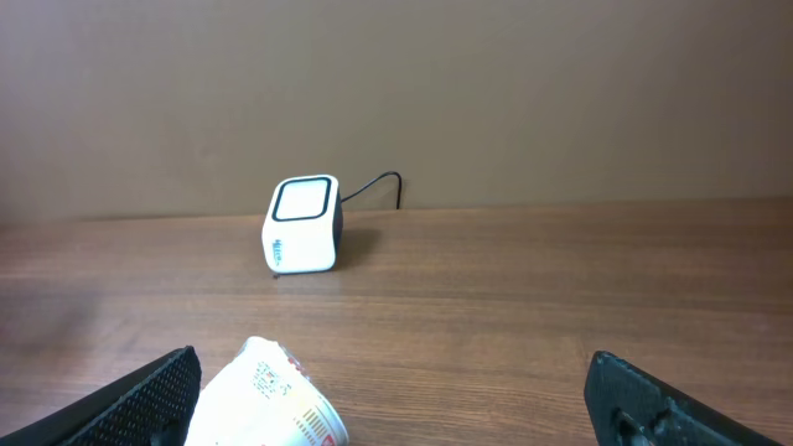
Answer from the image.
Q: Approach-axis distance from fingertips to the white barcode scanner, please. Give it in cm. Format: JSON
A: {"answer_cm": 37.2}
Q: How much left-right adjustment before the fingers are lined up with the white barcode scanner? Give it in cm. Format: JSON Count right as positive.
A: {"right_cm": -11.0}
